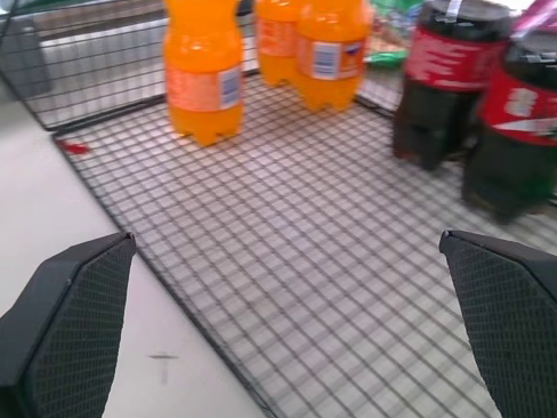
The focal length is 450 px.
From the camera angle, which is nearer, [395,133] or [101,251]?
[101,251]

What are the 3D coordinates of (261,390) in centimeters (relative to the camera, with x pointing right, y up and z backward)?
(-0.8, -8.8, -21.7)

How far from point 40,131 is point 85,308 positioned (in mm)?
358

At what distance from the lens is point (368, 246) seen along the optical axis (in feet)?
0.973

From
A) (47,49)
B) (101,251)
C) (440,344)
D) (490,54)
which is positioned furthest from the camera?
(47,49)

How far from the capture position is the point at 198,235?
0.293 meters

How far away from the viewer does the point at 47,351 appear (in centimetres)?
5.9

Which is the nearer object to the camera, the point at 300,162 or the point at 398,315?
the point at 398,315

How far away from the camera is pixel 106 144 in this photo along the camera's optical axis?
0.367 m

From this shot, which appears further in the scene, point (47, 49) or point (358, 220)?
point (47, 49)

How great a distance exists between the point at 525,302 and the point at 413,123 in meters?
0.275

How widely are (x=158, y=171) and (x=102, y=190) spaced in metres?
0.044

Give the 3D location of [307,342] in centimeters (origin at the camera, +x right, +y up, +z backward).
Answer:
(1.5, -7.0, -24.0)

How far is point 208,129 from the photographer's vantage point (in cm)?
35.9

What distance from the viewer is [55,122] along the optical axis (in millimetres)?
383

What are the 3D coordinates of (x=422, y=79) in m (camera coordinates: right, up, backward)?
(0.096, 0.086, -0.311)

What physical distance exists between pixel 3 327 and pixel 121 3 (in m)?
0.457

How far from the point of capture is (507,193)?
29.7 cm

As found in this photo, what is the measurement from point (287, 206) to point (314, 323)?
0.322 feet

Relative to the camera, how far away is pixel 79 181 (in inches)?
12.90

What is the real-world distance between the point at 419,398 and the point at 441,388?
0.50 inches

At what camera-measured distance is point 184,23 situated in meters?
0.310

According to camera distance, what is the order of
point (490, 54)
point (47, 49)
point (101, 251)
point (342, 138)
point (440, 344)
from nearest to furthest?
1. point (101, 251)
2. point (440, 344)
3. point (490, 54)
4. point (342, 138)
5. point (47, 49)
